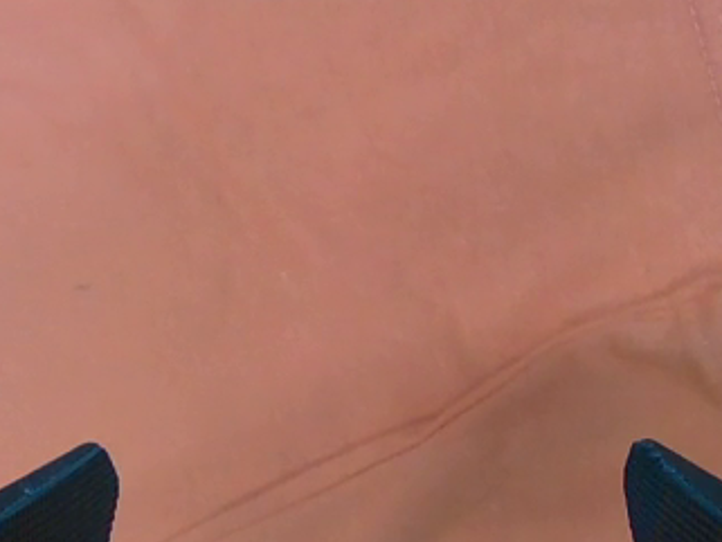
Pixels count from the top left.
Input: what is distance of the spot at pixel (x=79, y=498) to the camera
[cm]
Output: 13.3 cm
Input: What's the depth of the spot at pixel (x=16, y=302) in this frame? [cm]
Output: 27.4 cm
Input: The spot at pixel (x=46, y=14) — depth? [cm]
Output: 27.1 cm
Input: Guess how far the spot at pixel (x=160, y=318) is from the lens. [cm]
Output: 26.0 cm
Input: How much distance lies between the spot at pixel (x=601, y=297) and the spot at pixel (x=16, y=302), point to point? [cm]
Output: 17.4 cm
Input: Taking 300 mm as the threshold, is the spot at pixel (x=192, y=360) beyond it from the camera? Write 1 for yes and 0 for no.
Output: 0
